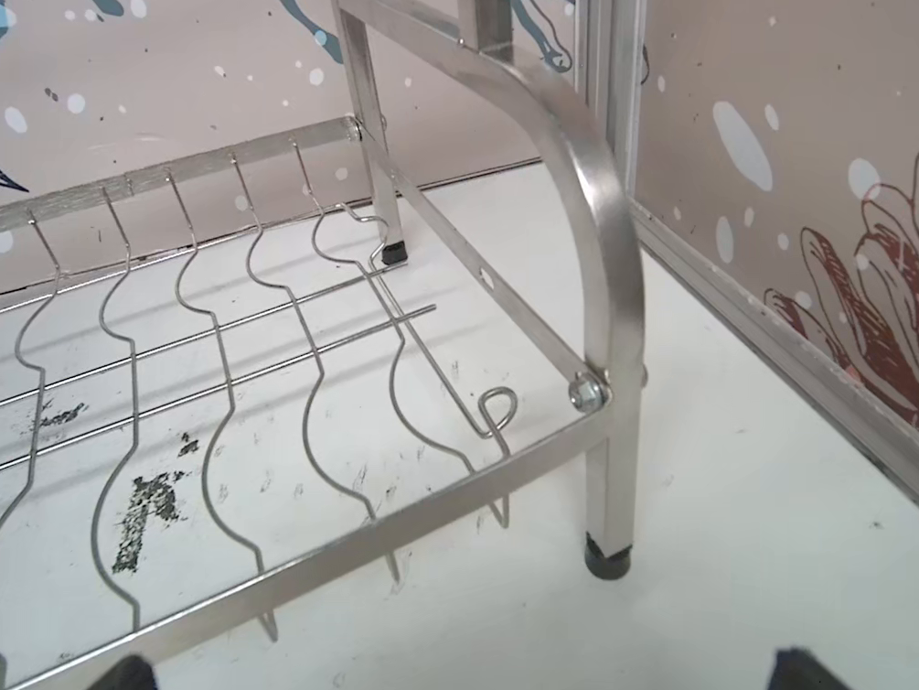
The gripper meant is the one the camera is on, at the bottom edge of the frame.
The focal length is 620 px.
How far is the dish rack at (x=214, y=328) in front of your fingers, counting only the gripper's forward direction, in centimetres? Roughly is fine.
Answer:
25 cm
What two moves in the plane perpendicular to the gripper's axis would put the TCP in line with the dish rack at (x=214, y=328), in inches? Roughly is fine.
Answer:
Left 5 in; down 3 in
